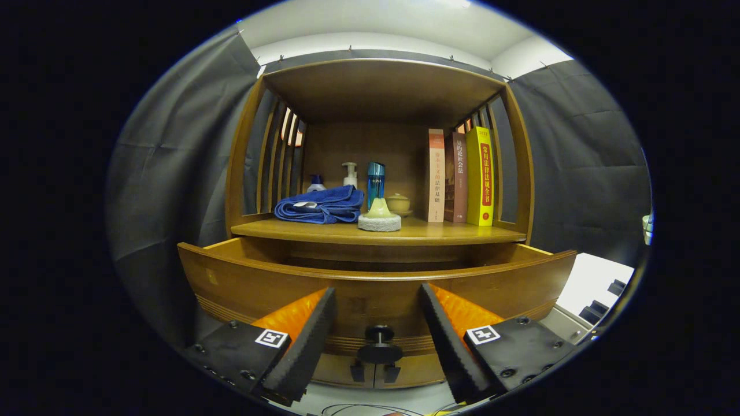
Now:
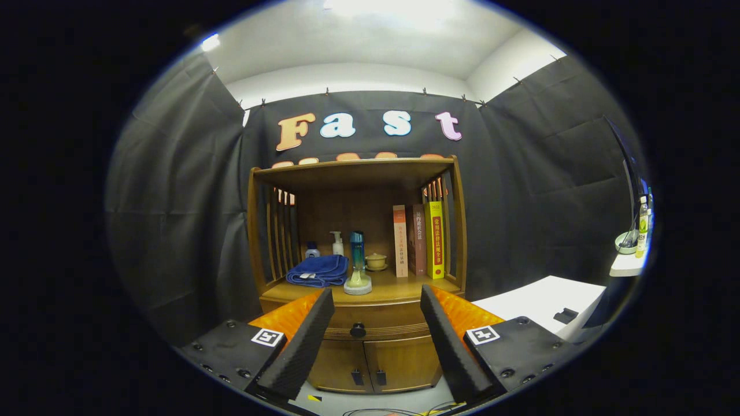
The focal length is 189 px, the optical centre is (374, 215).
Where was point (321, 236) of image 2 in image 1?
[331, 171]
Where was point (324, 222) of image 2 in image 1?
[336, 156]
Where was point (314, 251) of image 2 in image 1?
[319, 186]
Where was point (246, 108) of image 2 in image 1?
[262, 64]
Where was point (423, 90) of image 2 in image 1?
[450, 57]
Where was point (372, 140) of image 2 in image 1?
hidden
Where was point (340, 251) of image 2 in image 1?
[353, 185]
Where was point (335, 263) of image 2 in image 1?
[346, 192]
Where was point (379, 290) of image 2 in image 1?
[408, 230]
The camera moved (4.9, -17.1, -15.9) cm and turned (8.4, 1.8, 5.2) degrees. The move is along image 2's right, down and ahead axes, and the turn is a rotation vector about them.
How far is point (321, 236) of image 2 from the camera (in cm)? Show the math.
Same point in image 1: (331, 171)
Lens distortion: too large to triangulate
Depth ~ 79.6 cm
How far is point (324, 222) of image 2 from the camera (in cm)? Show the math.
Same point in image 1: (336, 156)
Lens distortion: too large to triangulate
Depth ~ 80.2 cm
